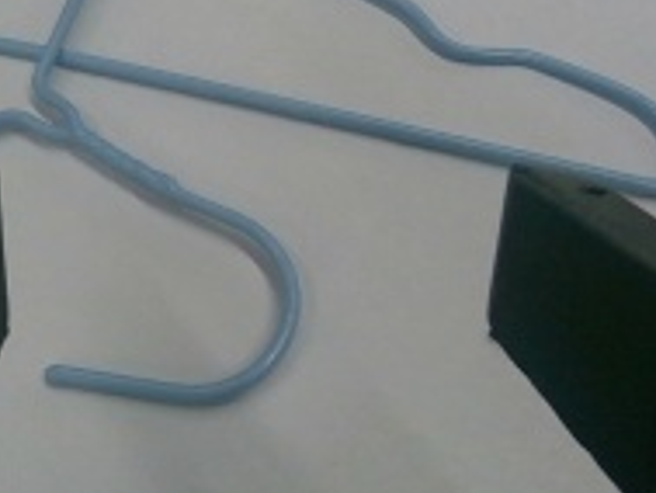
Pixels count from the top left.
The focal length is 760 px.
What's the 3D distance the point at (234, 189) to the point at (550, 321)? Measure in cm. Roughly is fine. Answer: 12 centimetres
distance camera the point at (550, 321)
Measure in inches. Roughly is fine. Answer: 4 inches
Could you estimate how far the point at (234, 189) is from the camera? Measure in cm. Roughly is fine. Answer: 20 centimetres
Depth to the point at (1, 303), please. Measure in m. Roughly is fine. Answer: 0.09 metres
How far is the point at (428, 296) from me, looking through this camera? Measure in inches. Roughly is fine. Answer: 8 inches
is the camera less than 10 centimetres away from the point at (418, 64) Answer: nope
